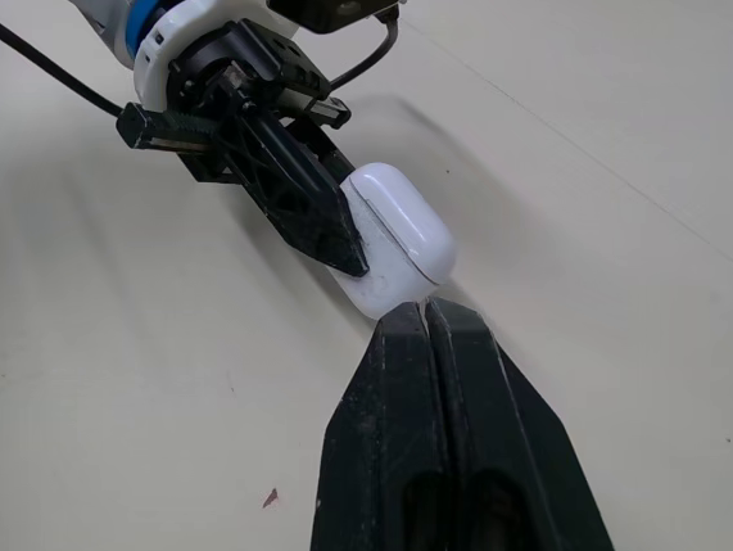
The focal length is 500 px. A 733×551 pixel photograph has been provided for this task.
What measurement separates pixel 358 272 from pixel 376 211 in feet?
0.071

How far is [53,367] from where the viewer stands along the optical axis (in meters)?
0.209

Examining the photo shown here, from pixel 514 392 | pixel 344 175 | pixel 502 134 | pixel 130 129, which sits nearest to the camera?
pixel 514 392

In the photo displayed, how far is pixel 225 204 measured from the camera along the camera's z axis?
25.9 centimetres

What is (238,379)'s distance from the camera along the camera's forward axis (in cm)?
20.2

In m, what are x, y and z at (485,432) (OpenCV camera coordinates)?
(0.015, 0.019, 0.061)

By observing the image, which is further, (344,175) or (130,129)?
(344,175)

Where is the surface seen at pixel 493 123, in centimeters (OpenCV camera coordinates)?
(7.6, -9.1, 29.7)

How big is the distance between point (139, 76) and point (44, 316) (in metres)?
0.114

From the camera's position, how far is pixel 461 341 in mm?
75

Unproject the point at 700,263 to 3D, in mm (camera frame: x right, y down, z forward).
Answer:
(159, -5, 233)

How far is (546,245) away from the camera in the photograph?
0.789ft

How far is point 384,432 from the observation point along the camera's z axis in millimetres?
62

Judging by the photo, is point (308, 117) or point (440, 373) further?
point (308, 117)

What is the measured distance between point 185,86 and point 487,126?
0.178 meters

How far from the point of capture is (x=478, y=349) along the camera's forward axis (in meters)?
0.073

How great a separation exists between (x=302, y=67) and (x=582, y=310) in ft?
0.511

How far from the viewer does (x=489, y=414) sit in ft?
0.208

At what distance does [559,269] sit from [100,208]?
0.231 m

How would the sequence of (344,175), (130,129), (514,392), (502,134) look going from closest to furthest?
(514,392), (130,129), (344,175), (502,134)

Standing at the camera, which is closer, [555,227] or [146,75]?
[146,75]

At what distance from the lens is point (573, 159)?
0.277 meters

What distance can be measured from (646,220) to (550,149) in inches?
2.62
